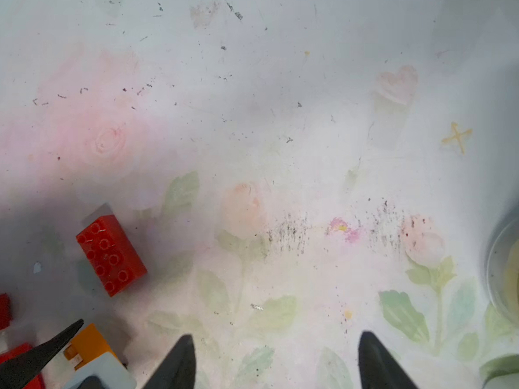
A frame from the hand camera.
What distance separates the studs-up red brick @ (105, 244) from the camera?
27.5 cm or so.
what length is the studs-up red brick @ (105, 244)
About 6.3 cm, I think.
